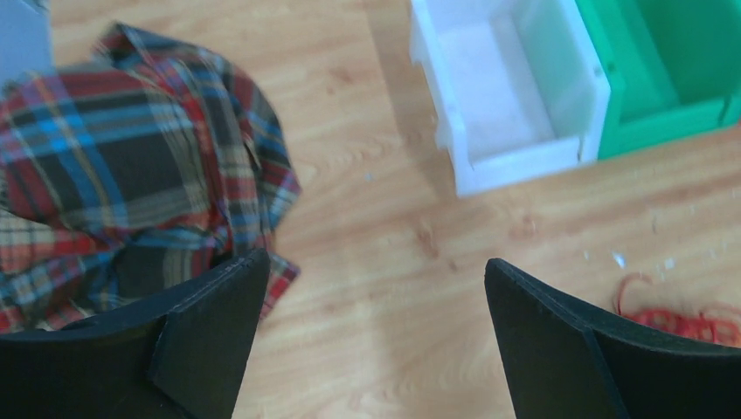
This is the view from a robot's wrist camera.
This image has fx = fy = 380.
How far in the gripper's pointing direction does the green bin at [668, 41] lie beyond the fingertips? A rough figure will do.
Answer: 26 cm
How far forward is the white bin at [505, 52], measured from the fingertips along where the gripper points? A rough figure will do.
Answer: 27 cm
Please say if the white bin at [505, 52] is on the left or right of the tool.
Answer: right
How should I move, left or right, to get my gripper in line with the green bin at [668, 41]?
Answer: right
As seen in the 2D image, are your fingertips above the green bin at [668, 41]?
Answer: no
